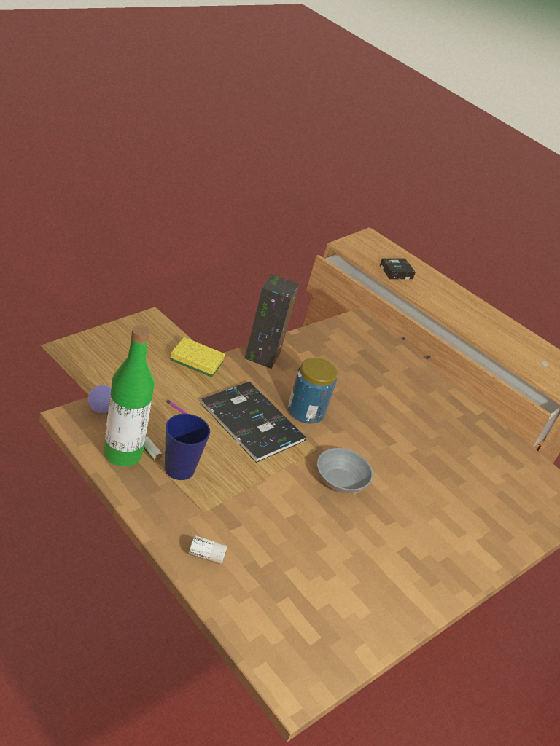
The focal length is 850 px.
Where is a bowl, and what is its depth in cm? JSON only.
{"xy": [344, 470], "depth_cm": 175.6}
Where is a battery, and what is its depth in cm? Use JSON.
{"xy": [208, 549], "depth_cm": 149.1}
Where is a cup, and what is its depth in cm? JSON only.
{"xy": [181, 453], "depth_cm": 158.0}
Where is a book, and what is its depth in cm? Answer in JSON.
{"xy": [253, 421], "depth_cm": 179.4}
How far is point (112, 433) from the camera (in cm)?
158.9
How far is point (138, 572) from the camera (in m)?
2.491
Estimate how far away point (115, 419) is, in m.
1.566
